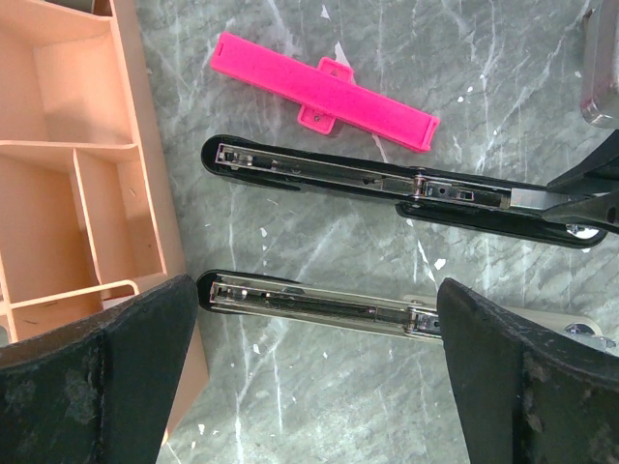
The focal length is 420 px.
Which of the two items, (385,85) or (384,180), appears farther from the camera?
(385,85)

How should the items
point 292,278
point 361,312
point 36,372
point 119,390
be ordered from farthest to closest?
point 292,278
point 361,312
point 119,390
point 36,372

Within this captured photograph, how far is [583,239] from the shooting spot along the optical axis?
0.962 ft

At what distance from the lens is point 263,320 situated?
297mm

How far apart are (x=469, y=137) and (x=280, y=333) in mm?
197

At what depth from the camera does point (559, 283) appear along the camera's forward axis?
298 millimetres

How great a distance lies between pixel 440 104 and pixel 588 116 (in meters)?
0.183

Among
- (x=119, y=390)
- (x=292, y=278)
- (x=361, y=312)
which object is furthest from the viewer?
(x=292, y=278)

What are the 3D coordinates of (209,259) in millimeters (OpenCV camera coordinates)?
(-70, 19, 298)

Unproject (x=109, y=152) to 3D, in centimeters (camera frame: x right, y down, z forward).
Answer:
(-11.8, -4.7, 25.4)

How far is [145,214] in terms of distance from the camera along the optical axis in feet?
0.928

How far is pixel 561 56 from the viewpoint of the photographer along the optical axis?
302 millimetres

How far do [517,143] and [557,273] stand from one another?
101 millimetres

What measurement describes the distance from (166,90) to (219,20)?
0.063 m

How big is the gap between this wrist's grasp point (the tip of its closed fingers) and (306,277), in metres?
0.150

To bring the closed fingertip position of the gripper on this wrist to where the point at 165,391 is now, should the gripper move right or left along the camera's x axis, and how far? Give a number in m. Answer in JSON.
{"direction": "left", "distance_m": 0.044}

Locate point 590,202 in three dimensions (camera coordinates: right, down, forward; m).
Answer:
(0.147, -0.015, 0.209)

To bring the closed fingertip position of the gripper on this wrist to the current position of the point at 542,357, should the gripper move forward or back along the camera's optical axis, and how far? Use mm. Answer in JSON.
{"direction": "back", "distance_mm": 74}

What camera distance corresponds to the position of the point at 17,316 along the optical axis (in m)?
0.210

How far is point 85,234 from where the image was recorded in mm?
286

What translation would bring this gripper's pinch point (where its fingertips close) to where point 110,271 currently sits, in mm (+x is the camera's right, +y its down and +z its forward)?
(-116, 4, 95)

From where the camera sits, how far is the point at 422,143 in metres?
0.284

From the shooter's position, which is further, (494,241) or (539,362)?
(494,241)

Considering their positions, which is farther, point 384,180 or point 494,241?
point 494,241

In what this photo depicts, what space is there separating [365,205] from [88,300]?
0.606 ft

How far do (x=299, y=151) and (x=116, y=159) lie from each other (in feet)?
0.379

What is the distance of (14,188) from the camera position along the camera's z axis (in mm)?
228
